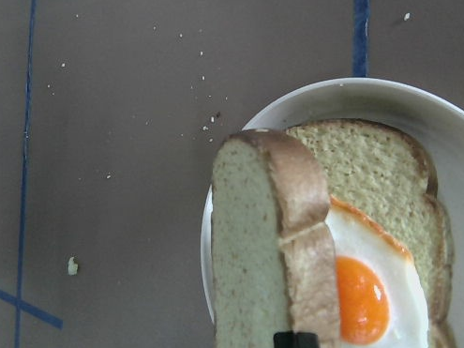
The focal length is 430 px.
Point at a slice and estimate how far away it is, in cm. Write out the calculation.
Location: (273, 247)
Edge pixels: (269, 130), (277, 331)
Apparent span = √((277 − 269)² + (331 − 130)²) = 201 px
True span ≈ 6.6 cm
Depth = focal length × true span ÷ apparent span = 430 × 6.6 ÷ 201 = 14.1 cm
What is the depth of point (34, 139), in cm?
48.3
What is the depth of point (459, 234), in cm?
21.3
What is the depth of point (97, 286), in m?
0.401
